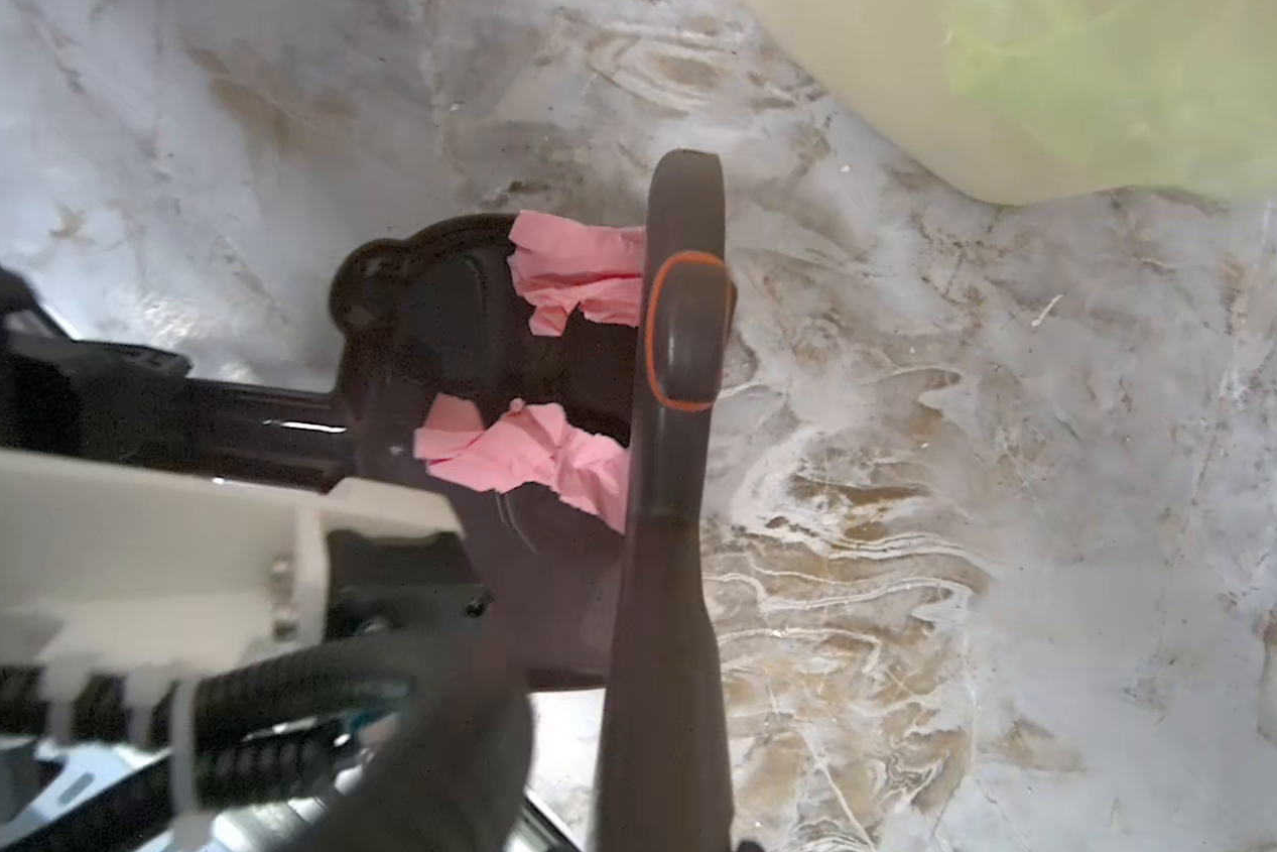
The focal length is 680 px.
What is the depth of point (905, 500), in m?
0.309
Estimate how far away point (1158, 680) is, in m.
0.349
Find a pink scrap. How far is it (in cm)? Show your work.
Location: (536, 450)
Opposite edges: (517, 486), (541, 405)
Span in the image = √((541 - 517)² + (486 - 405)²) = 84 px
True span ≈ 2.8 cm
Distance = focal length × true span / span in the image = 680 × 2.8 / 84 = 22.7 cm
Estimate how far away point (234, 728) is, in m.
0.102
